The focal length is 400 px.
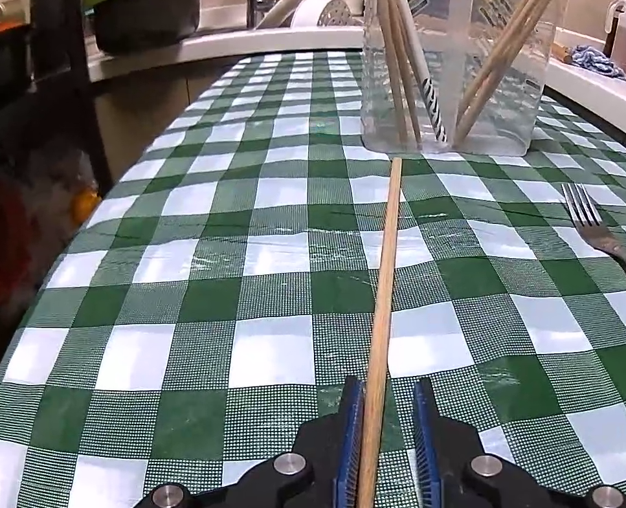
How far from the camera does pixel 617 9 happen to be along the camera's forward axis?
568mm

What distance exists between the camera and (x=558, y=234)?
19.7 cm

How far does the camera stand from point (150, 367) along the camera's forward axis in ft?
0.463

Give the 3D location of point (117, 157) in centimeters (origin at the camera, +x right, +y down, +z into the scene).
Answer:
(-44.2, -21.7, 79.5)

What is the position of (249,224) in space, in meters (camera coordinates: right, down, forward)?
(-0.035, -0.016, 0.215)

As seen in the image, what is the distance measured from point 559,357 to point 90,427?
181mm

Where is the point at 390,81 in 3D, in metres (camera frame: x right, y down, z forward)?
(0.050, -0.125, 0.263)

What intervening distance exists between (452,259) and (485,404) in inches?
3.14

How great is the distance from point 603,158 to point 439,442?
35.0 centimetres

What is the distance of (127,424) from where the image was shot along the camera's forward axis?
0.398 ft

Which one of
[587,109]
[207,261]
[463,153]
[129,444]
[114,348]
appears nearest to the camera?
[129,444]

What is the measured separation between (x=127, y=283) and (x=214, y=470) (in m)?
0.109

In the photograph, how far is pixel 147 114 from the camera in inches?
29.25

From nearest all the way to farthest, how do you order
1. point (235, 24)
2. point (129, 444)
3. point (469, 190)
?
point (129, 444) < point (469, 190) < point (235, 24)

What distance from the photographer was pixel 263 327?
0.509 feet

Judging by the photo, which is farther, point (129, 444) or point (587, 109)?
point (587, 109)

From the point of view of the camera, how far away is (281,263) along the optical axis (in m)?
0.187

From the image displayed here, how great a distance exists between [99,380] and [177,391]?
0.037m

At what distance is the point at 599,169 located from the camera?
27.5 cm

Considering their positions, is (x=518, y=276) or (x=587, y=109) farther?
(x=587, y=109)

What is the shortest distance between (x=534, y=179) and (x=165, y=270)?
24.9 cm

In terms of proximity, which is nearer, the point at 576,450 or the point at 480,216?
the point at 576,450

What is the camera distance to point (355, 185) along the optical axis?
245 millimetres
